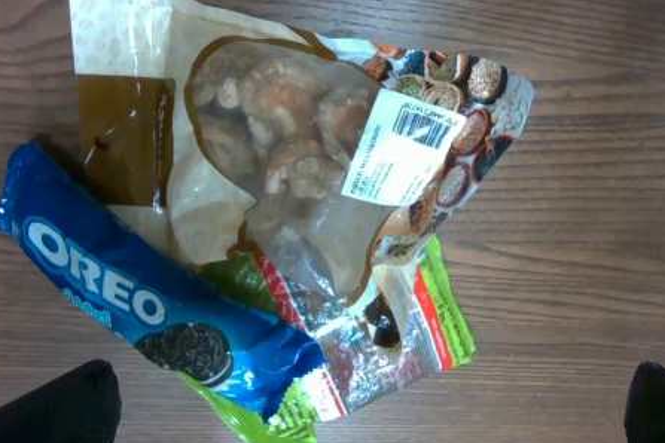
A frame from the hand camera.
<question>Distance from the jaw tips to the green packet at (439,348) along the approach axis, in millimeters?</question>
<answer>The forward distance from the fingertips along the tool axis to the green packet at (439,348) is 166mm.</answer>
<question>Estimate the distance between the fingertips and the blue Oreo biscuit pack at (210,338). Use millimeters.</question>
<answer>The gap between the jaw tips and the blue Oreo biscuit pack at (210,338) is about 155mm.</answer>
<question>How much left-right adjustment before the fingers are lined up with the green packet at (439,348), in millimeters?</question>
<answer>Measured sideways from the fingers, the position of the green packet at (439,348) is 45mm to the right.</answer>
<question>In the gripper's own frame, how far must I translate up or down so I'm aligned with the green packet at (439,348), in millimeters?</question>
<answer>In the end effector's frame, the vertical correction needed to align with the green packet at (439,348) is 134mm down.</answer>
